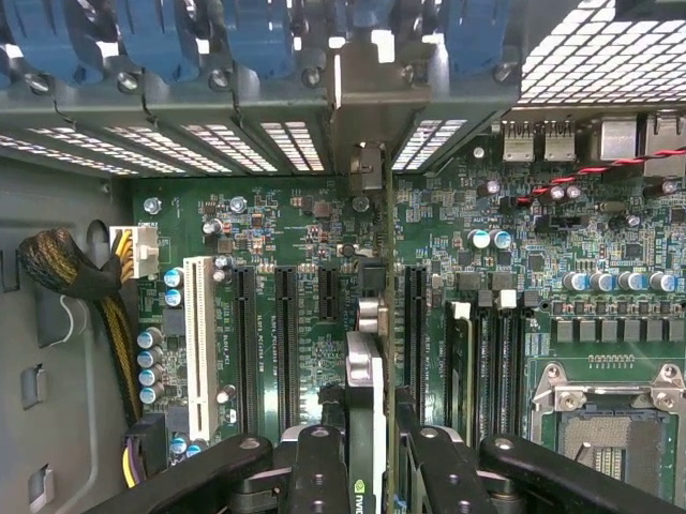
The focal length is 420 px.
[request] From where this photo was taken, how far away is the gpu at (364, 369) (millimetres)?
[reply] Around 132 mm.
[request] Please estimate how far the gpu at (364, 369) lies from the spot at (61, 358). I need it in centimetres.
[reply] Around 12.2 cm.
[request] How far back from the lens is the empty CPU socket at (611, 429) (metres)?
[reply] Around 0.202 m.
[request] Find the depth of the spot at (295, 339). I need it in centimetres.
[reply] Around 20.4 cm.
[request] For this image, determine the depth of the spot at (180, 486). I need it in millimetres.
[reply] Around 81 mm.
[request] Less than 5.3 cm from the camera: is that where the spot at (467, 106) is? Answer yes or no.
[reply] No.
